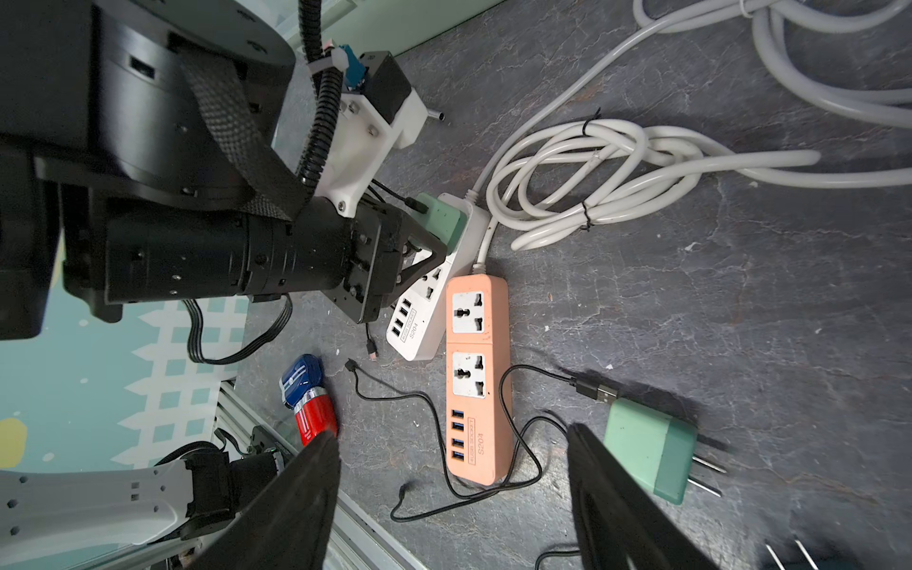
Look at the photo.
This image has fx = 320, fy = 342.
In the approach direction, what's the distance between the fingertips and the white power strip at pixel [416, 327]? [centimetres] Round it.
20 centimetres.
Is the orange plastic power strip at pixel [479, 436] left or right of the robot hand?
Right.
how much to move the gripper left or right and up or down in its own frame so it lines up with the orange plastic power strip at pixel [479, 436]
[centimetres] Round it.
2 centimetres to the right; 14 centimetres down.
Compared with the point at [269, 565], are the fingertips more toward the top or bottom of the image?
Top.
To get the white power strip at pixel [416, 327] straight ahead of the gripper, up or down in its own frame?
Down.
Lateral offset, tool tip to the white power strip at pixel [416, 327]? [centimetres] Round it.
3 centimetres to the left.
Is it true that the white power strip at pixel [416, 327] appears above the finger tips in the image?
Yes.
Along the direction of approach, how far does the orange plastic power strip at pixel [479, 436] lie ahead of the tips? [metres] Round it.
0.12 metres.
